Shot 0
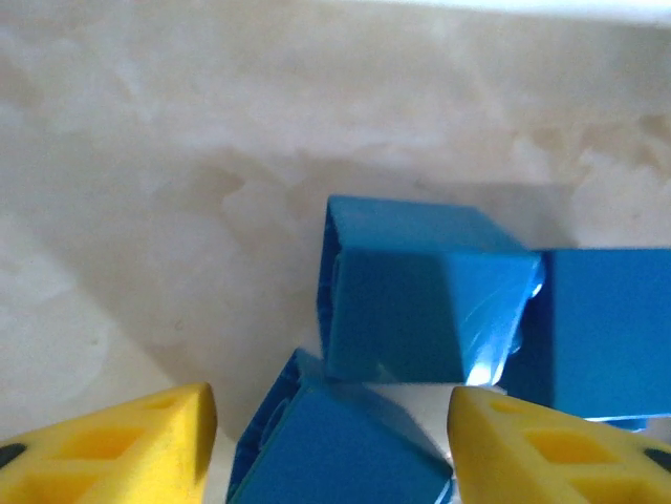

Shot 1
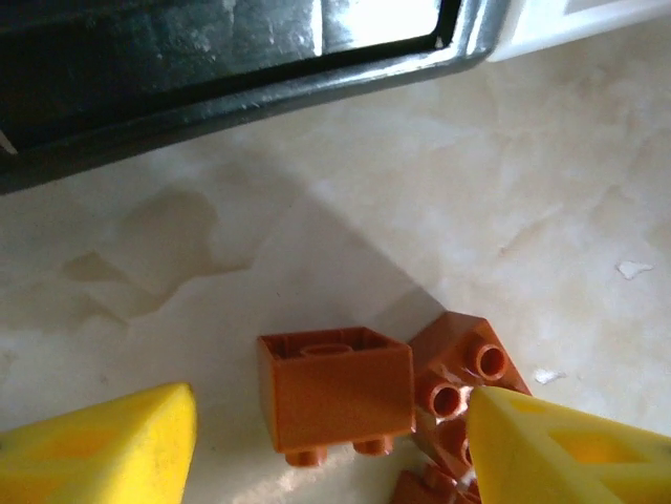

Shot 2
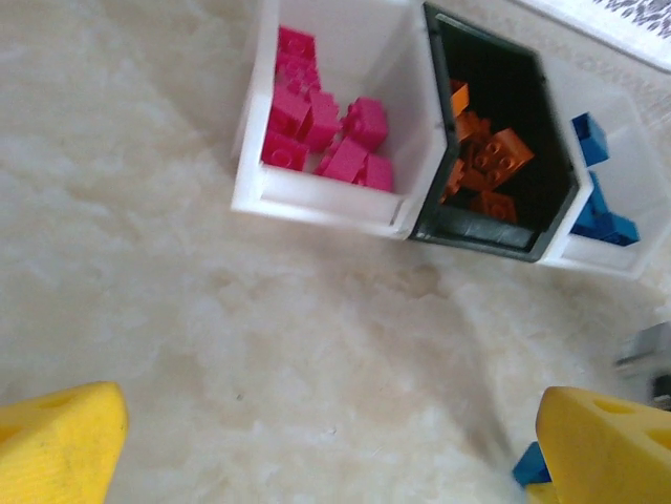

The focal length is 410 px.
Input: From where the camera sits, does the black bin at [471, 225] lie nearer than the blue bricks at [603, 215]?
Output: yep
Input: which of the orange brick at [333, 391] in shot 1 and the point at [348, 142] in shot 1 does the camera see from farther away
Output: the point at [348, 142] in shot 1
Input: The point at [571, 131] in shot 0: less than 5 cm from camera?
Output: nope
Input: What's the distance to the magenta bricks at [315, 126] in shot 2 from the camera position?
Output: 28.3 cm
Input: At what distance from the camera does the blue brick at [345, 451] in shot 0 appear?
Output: 8.3 cm
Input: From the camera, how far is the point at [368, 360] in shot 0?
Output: 8.1 cm
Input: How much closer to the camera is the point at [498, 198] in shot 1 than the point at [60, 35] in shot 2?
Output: 13.5 cm
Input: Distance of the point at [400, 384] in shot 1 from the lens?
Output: 9.0 cm
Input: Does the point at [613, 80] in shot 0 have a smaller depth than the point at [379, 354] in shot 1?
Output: nope
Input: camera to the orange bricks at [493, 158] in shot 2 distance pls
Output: 33.3 cm
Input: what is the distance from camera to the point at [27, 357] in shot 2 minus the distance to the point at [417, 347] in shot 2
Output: -8.9 cm
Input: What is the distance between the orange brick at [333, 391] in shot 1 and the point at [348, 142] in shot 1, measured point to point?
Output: 7.1 cm
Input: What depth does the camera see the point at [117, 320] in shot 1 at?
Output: 10.5 cm
